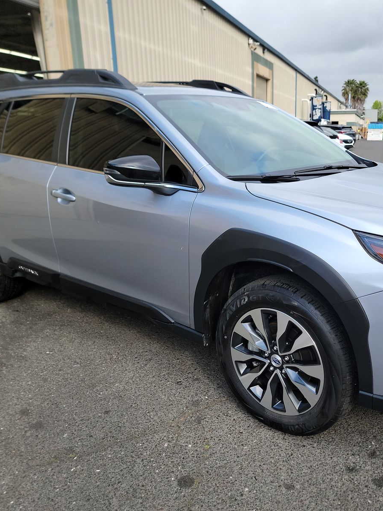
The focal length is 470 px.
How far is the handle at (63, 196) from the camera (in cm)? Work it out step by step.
Edges: (51, 191), (75, 200)
Actual size ≈ 15.2 cm
Size in the image = √((75 − 51)² + (200 − 191)²) = 26 px
Distance = focal length × actual size ÷ size in the image = 470 × 15.2 ÷ 26 = 274.8 cm
